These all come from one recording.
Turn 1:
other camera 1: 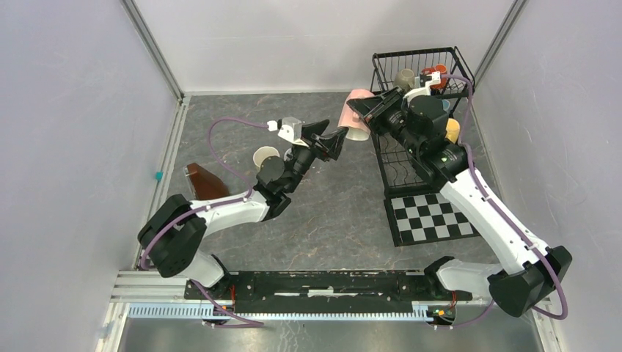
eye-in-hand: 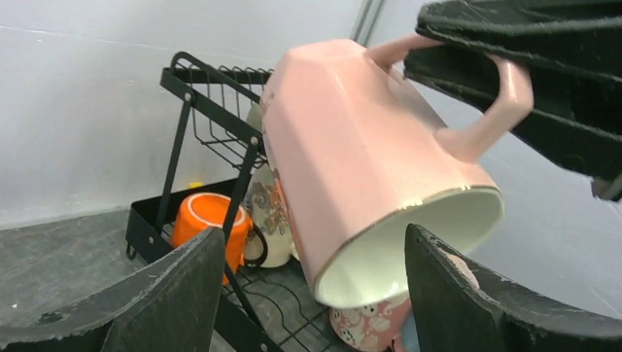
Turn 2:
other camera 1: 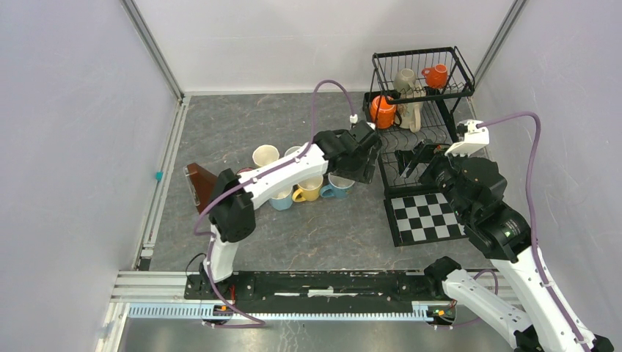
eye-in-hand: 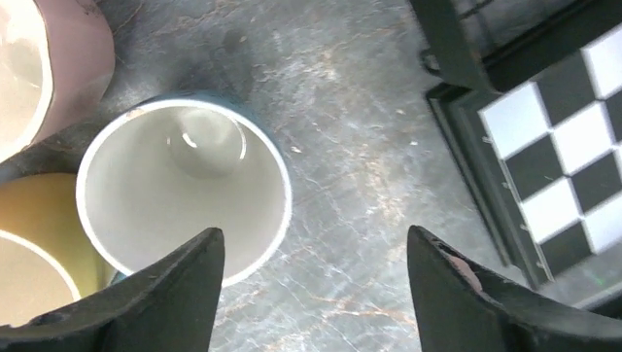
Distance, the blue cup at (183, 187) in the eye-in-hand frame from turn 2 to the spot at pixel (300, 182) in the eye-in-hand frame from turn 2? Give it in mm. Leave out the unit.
74
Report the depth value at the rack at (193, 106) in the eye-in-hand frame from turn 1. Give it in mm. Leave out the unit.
425
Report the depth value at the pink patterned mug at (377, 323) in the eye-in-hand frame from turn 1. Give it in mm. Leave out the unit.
474
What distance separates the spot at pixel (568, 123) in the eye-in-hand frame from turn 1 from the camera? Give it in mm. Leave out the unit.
141
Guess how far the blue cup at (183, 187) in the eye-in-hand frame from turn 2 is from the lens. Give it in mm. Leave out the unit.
257
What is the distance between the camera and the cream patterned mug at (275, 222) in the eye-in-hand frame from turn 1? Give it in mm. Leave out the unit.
542
